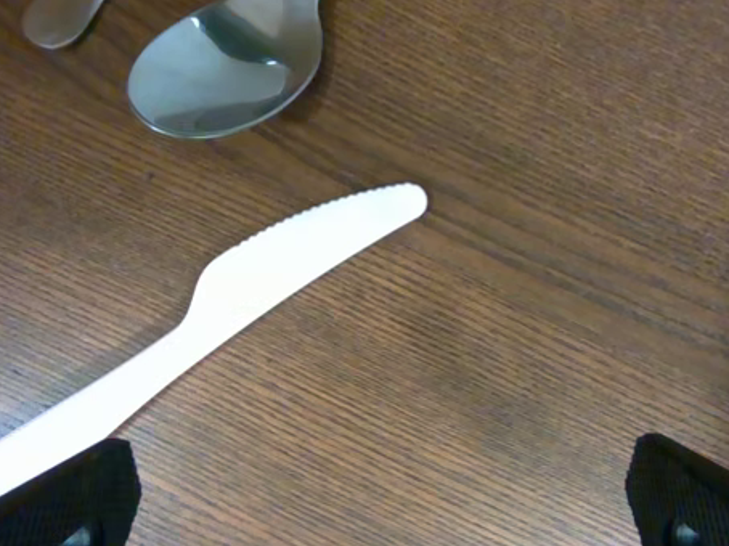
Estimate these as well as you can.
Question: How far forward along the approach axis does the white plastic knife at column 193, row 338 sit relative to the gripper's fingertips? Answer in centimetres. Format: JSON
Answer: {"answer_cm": 6.5}

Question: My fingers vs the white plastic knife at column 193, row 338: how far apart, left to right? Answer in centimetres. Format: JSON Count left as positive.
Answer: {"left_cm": 5.9}

